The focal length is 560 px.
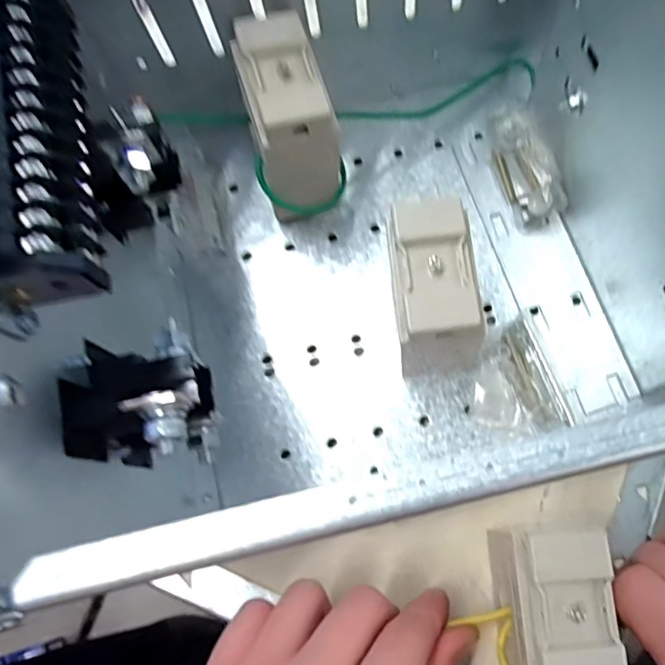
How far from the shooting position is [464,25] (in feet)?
1.018

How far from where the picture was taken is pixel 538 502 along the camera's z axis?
0.921 ft

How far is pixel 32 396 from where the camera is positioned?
0.182 meters

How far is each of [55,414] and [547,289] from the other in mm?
244

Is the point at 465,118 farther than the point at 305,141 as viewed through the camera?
Yes

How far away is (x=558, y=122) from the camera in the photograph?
284 millimetres

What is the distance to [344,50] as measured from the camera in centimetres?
31.5

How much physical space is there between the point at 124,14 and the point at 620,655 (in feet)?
1.120

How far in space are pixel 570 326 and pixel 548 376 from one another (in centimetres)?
3.3

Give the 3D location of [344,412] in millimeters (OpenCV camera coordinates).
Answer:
(7, 43, 301)

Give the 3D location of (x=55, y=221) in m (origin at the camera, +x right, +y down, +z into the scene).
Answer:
(-0.081, -0.032, 0.180)

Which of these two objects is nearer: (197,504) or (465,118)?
(197,504)

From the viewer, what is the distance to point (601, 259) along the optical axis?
0.968ft

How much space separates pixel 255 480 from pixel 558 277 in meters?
0.200

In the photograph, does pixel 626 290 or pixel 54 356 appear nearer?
pixel 54 356

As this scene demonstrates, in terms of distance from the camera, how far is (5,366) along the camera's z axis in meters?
0.173

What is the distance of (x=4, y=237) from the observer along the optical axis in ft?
0.560

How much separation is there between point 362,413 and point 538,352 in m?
0.100

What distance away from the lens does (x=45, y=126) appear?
0.624 ft

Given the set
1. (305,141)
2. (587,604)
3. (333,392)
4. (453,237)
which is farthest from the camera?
(333,392)

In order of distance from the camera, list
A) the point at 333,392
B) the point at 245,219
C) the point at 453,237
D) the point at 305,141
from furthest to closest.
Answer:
1. the point at 245,219
2. the point at 333,392
3. the point at 305,141
4. the point at 453,237

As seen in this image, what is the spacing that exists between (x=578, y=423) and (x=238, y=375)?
0.183 meters

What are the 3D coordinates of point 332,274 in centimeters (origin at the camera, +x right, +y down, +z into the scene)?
(0.1, -3.3, 32.5)
